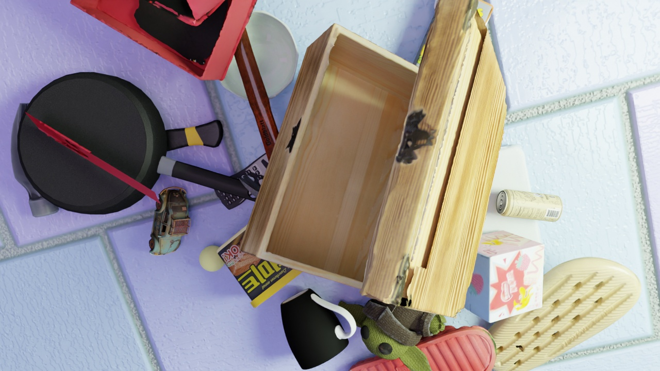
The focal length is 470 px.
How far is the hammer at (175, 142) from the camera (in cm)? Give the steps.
Edges: (13, 122), (221, 141)
Real span parallel to the image plane ~ 31.3 cm
Span in the image = sqrt((221 - 13)**2 + (141 - 122)**2) = 209 px
Depth = focal length * real span / span in the image = 470 * 31.3 / 209 = 70.4 cm
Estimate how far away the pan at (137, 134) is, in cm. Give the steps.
Edges: (16, 175), (263, 175)
Real span parallel to the image plane ~ 34.7 cm
Span in the image = 263 - 16 = 247 px
Depth = focal length * real span / span in the image = 470 * 34.7 / 247 = 66.0 cm
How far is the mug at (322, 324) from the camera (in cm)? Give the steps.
Edges: (299, 292), (334, 357)
Real span parallel to the image plane ~ 11.1 cm
Span in the image = sqrt((334 - 299)**2 + (357 - 292)**2) = 74 px
Depth = focal length * real span / span in the image = 470 * 11.1 / 74 = 70.5 cm
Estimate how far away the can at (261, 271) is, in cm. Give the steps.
Edges: (234, 235), (278, 291)
Real span parallel to the image plane ~ 10.5 cm
Span in the image = sqrt((278 - 234)**2 + (291 - 235)**2) = 71 px
Depth = focal length * real span / span in the image = 470 * 10.5 / 71 = 69.5 cm
